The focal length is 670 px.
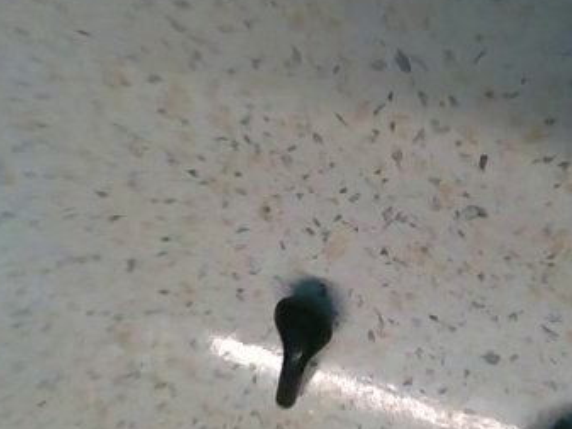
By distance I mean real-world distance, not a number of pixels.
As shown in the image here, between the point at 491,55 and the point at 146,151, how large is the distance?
0.308 feet

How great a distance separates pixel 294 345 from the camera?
16.8 cm

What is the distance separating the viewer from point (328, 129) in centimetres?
16.4

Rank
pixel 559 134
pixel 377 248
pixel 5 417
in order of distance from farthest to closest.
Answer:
pixel 5 417, pixel 377 248, pixel 559 134

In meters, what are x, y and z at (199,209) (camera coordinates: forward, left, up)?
(0.183, 0.023, 0.001)

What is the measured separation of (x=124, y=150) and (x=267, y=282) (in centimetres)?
5.4

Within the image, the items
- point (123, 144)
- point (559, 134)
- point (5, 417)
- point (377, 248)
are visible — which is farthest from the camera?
point (5, 417)

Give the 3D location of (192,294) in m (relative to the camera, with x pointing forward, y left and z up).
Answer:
(0.189, 0.026, -0.023)

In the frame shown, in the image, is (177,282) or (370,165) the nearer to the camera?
(370,165)

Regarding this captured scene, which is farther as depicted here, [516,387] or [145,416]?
[145,416]

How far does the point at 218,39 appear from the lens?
17.1 centimetres

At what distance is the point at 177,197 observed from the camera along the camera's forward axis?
18.5cm

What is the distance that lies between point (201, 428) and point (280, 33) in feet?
0.378

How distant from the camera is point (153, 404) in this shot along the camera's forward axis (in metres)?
0.202

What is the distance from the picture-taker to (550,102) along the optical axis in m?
0.143

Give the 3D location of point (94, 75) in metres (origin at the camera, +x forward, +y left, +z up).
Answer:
(0.188, 0.052, 0.038)

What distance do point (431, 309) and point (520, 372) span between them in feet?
0.086

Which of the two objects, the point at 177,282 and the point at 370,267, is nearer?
the point at 370,267

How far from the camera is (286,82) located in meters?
0.166

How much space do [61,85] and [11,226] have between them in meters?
0.049

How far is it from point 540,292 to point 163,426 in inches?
4.70

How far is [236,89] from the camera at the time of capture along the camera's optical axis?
17.2cm

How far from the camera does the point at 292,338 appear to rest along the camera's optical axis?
0.168 meters
